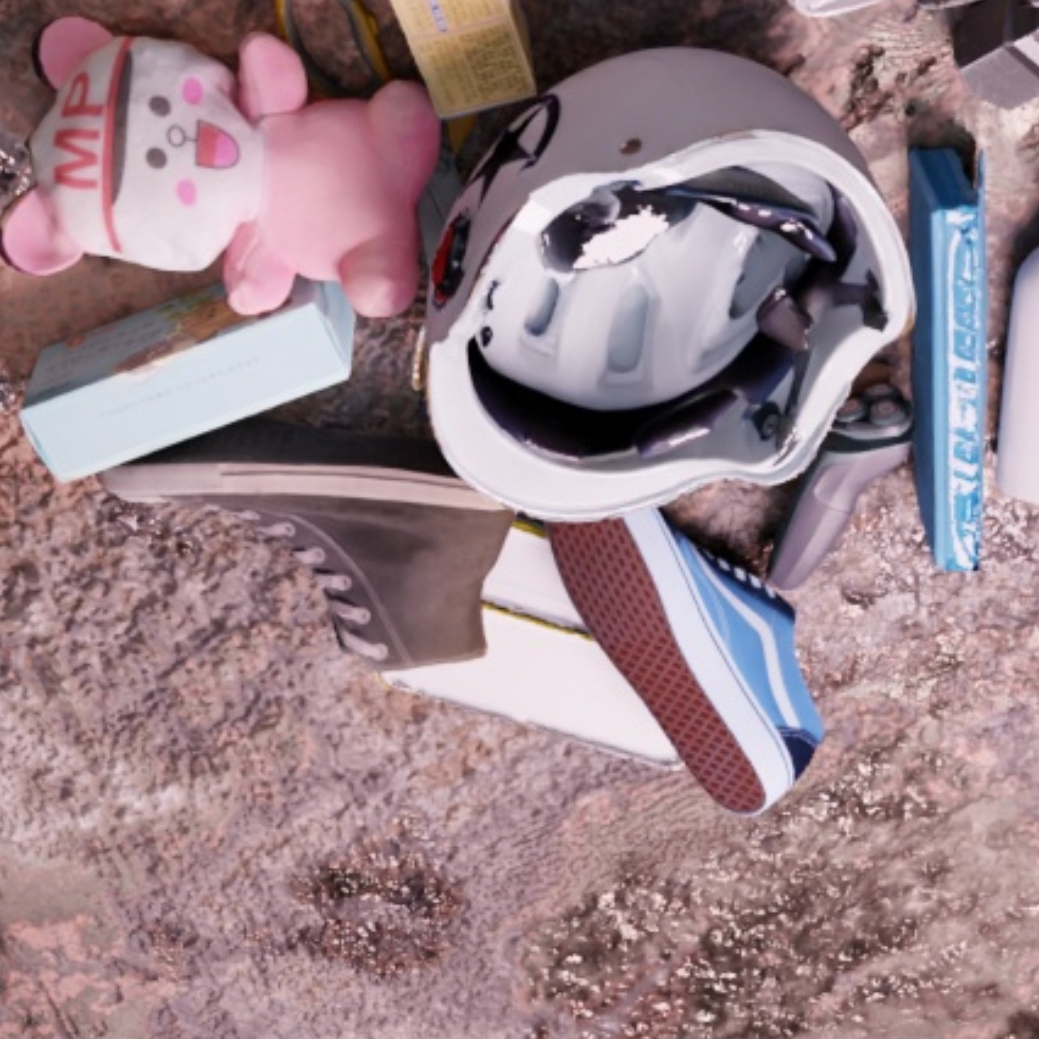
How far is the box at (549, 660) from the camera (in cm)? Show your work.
Edge pixels: (384, 673), (678, 761)
Physical size ≈ 18.5 cm
Size in pixels = √((678 − 384)² + (761 − 673)²) = 307 px
Focal length ≈ 2240 px
Distance = focal length × physical size ÷ size in pixels = 2240 × 18.5 ÷ 307 = 135.0 cm
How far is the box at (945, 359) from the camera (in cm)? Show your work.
Edge pixels: (947, 148), (947, 570)
Physical size ≈ 23.8 cm
Size in pixels = 570 − 148 = 422 px
Distance = focal length × physical size ÷ size in pixels = 2240 × 23.8 ÷ 422 = 126.3 cm
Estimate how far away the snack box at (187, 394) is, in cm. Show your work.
Edge pixels: (23, 428), (350, 306)
Physical size ≈ 18.9 cm
Size in pixels = √((350 − 23)² + (428 − 306)²) = 349 px
Distance = focal length × physical size ÷ size in pixels = 2240 × 18.9 ÷ 349 = 121.3 cm
